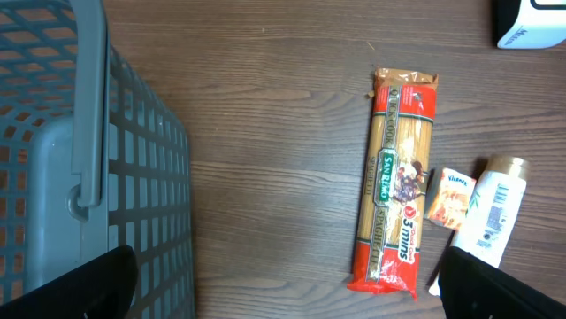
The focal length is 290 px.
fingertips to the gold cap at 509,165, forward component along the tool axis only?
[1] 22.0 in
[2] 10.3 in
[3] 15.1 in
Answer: 2
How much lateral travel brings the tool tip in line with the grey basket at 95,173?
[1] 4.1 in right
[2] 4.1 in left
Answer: 2
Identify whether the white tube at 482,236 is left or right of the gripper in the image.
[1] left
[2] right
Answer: 2
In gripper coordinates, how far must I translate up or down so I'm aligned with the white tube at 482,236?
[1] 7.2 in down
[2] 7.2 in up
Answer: 1
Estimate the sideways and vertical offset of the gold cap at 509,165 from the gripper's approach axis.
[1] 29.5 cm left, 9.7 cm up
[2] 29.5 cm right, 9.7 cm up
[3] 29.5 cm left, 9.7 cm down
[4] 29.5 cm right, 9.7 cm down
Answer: 4
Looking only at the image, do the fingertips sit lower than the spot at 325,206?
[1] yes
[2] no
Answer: 1
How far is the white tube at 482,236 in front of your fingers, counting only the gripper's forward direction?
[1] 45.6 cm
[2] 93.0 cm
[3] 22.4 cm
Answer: 3
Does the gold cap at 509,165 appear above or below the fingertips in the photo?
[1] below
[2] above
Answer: 2
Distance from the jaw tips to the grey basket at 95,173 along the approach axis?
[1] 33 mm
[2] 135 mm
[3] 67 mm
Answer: 3
